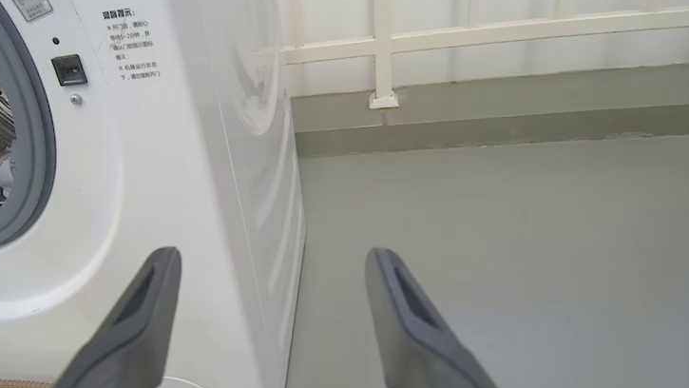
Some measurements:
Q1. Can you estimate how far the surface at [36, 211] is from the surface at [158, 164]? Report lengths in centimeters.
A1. 14.9 cm

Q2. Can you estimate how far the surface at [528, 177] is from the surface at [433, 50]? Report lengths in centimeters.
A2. 36.1 cm

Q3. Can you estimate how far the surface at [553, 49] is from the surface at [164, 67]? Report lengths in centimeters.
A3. 108.3 cm

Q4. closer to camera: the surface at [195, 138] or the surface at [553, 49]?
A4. the surface at [195, 138]

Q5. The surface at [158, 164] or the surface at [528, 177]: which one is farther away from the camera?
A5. the surface at [528, 177]

